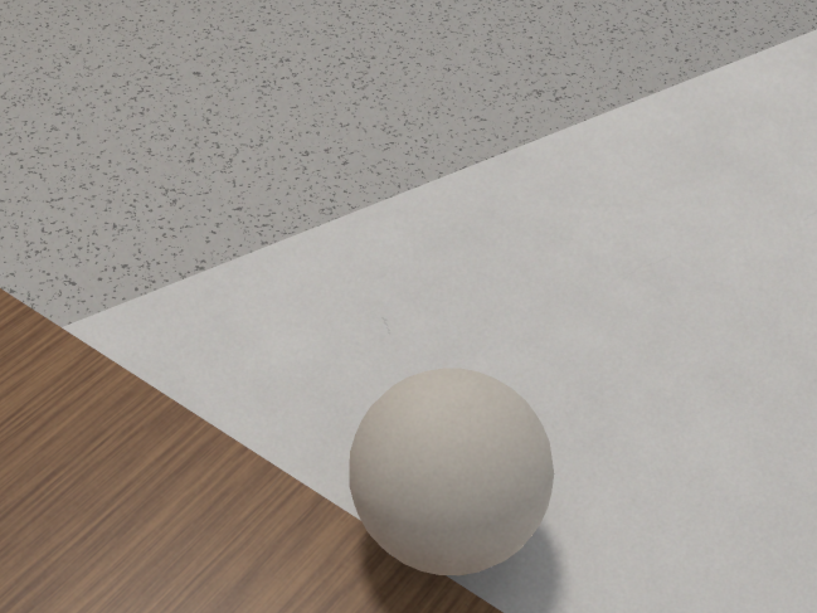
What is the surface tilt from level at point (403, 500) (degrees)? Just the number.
63

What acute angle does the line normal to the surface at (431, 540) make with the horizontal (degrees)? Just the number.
13

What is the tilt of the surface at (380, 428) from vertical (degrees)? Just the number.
42

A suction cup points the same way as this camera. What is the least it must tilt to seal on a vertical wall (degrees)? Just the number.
44

